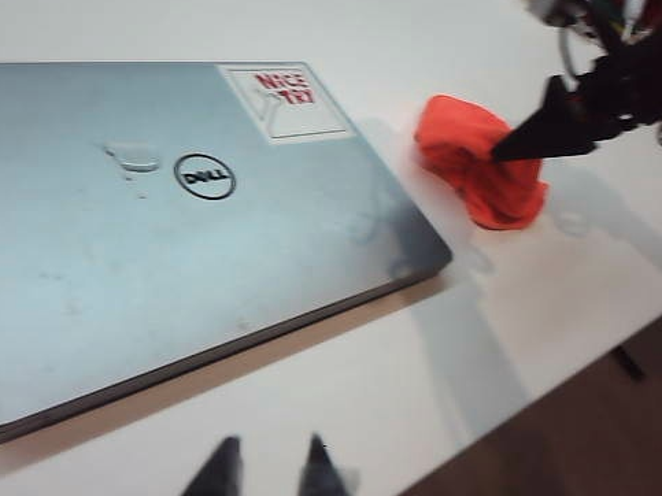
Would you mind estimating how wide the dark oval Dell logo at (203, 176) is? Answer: 3.9 cm
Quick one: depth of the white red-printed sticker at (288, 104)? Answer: 50.5 cm
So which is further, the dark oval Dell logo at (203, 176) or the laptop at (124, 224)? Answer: The dark oval Dell logo
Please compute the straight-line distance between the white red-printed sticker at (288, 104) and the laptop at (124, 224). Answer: 19.6 cm
